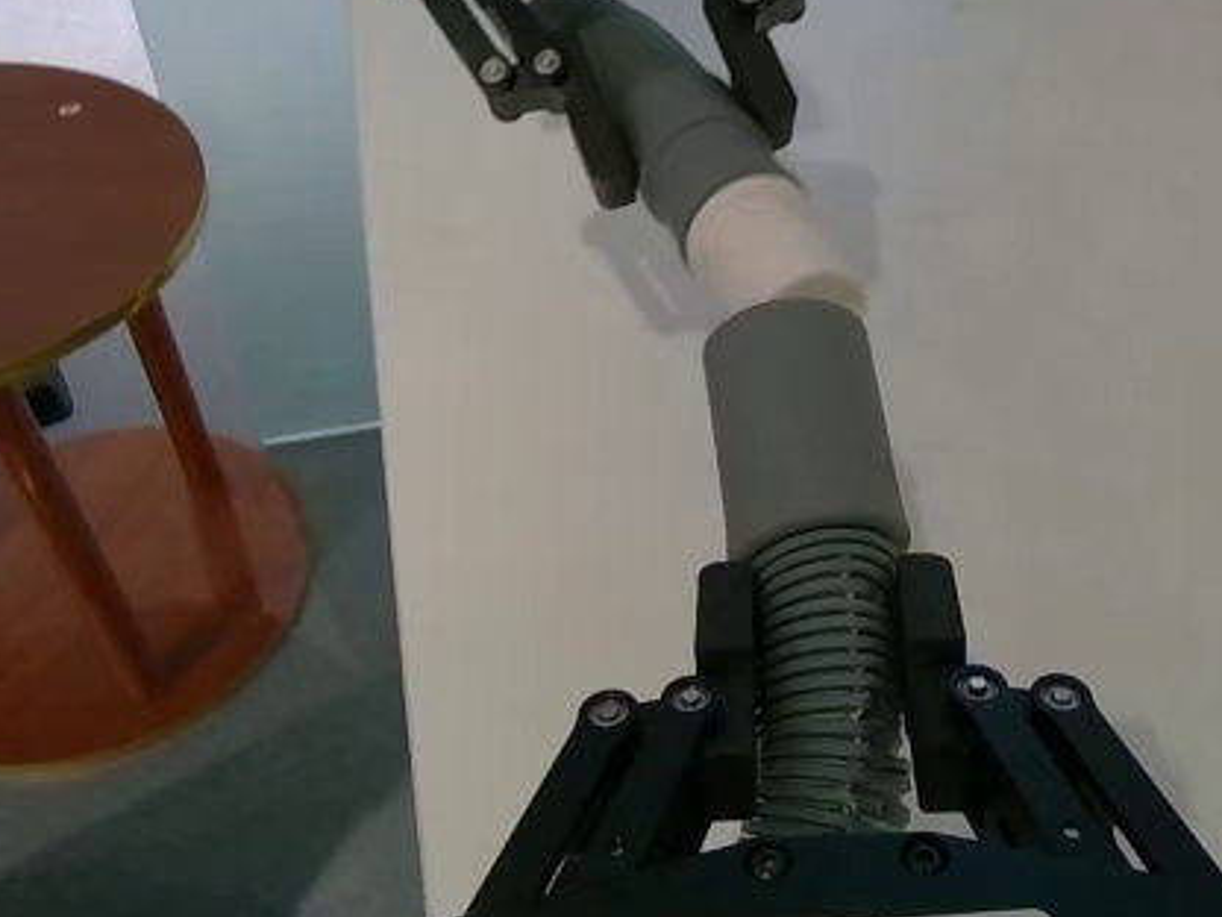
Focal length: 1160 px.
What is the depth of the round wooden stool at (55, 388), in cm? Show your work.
True size ≈ 58.1 cm
Opposite edges: (10, 65), (107, 754)
Size in the image = √((107 - 10)² + (754 - 65)²) = 696 px
Distance from the camera = focal length × true size / size in the image = 1160 × 58.1 / 696 = 96.8 cm
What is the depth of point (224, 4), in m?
0.916
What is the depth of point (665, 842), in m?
0.132
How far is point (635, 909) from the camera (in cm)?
10.9
